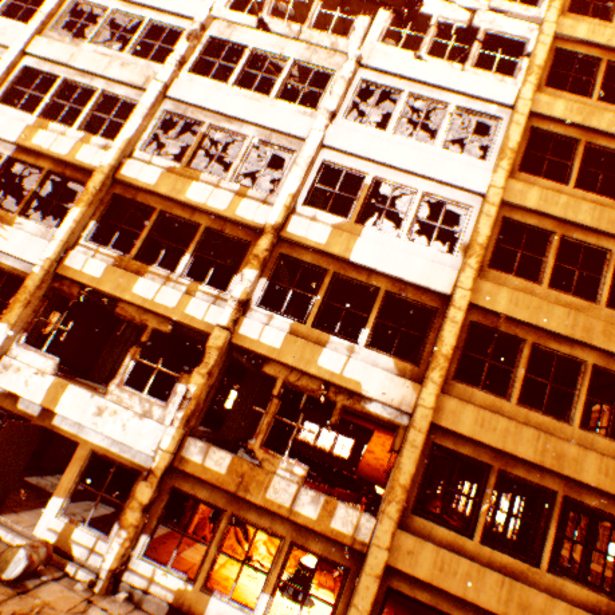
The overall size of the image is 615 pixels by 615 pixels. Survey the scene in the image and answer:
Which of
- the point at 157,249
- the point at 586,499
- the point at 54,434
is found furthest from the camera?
the point at 157,249

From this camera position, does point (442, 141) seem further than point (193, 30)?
No

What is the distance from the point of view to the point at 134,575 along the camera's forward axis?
9047 millimetres

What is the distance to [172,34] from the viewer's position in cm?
1504

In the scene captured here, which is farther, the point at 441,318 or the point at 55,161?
the point at 55,161

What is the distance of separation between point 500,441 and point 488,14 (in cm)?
1265

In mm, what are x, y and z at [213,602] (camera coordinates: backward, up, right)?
(-8796, -6018, -1900)

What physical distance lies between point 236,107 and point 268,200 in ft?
10.4

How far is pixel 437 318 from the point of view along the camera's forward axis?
10274 millimetres

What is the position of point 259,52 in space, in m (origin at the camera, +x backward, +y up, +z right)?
(-13.25, 7.83, -1.46)

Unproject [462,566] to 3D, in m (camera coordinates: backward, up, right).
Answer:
(-8.55, -5.22, 3.15)

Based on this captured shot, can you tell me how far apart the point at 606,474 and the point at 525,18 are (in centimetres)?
1300

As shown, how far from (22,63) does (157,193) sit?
686cm

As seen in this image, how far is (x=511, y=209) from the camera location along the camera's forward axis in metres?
11.0

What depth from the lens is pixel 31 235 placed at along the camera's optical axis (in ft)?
38.0

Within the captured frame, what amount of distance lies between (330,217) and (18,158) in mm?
9174

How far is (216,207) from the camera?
37.6ft

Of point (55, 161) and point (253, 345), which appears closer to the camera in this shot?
point (253, 345)

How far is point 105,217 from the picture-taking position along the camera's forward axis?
11.9 metres

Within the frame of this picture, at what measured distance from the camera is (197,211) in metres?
11.6

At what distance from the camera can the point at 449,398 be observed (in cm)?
957

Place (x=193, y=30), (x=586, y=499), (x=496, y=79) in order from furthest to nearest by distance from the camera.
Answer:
(x=193, y=30), (x=496, y=79), (x=586, y=499)

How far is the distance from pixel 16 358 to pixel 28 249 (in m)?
2.87
